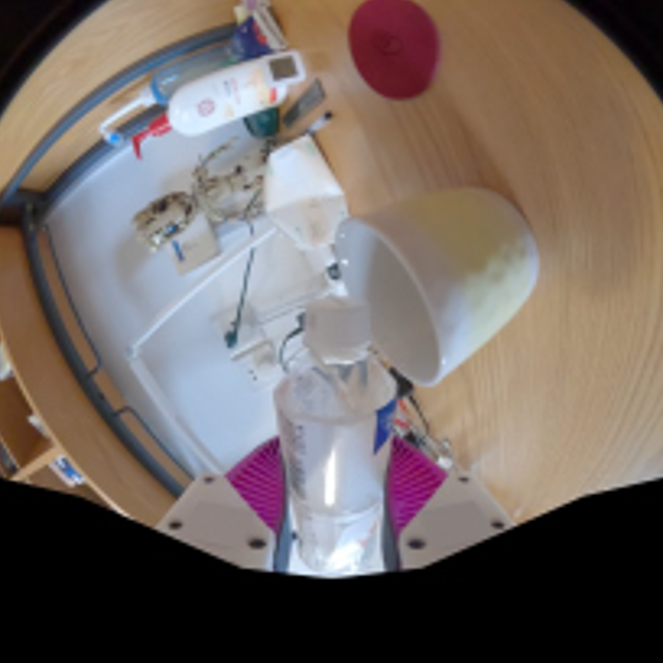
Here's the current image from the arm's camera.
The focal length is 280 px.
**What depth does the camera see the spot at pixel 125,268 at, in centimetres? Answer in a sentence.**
The distance from the camera to the spot at pixel 125,268 is 46.8 cm.

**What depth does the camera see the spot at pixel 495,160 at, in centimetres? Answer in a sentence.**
The distance from the camera to the spot at pixel 495,160 is 12.7 cm.

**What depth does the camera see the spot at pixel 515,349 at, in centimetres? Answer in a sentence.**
The distance from the camera to the spot at pixel 515,349 is 19.8 cm.

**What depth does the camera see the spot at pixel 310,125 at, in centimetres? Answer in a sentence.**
The distance from the camera to the spot at pixel 310,125 is 29.9 cm.

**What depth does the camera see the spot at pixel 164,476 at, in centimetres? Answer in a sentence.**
The distance from the camera to the spot at pixel 164,476 is 47.3 cm.

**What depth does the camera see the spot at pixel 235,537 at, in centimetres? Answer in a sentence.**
The distance from the camera to the spot at pixel 235,537 is 6.3 cm.

